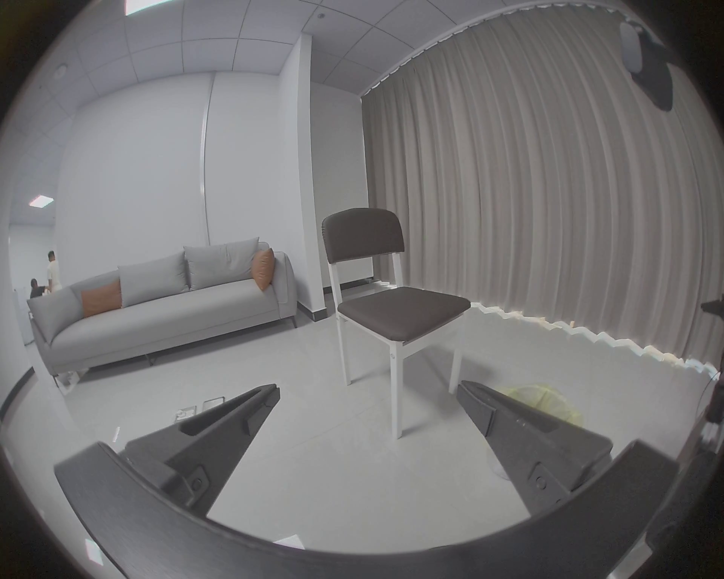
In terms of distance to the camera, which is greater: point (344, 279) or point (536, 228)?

point (344, 279)

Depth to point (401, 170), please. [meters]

2.1 metres

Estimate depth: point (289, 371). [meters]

1.0 metres

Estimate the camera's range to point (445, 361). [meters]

1.0 metres

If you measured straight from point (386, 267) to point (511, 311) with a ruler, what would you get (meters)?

1.6 metres

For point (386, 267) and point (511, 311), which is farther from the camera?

point (386, 267)

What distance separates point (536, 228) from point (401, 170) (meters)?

1.6 metres

